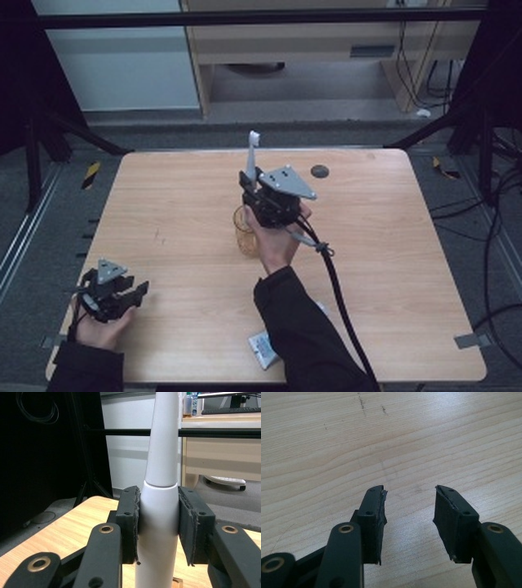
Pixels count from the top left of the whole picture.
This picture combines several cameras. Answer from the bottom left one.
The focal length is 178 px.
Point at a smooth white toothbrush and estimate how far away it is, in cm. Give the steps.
Position in the image: (161, 474)
Edges: (142, 488), (177, 491)
Size in the image = √((177 - 142)² + (491 - 488)²) = 35 px
Actual size ≈ 1.8 cm
Distance = focal length × actual size / size in the image = 178 × 1.8 / 35 = 9.2 cm
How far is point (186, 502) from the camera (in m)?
0.089
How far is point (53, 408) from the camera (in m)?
1.232
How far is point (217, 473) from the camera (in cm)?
131.3
